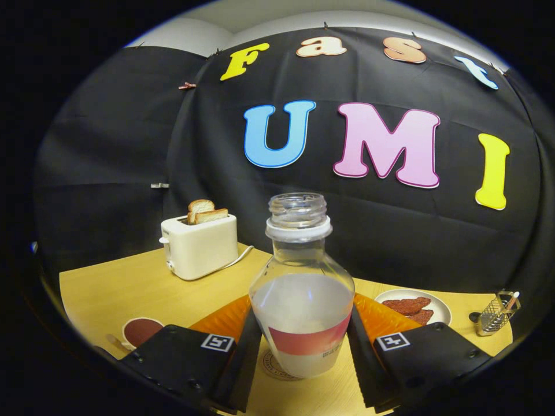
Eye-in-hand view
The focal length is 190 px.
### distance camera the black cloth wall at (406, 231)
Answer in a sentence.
The depth of the black cloth wall at (406, 231) is 47.2 cm.

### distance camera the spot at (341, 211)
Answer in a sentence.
The depth of the spot at (341, 211) is 57.3 cm.

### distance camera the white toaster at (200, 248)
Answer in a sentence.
The depth of the white toaster at (200, 248) is 43.9 cm.

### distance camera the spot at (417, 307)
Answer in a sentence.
The depth of the spot at (417, 307) is 27.0 cm.

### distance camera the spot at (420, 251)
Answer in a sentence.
The depth of the spot at (420, 251) is 45.0 cm.

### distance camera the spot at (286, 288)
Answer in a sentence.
The depth of the spot at (286, 288) is 9.0 cm.

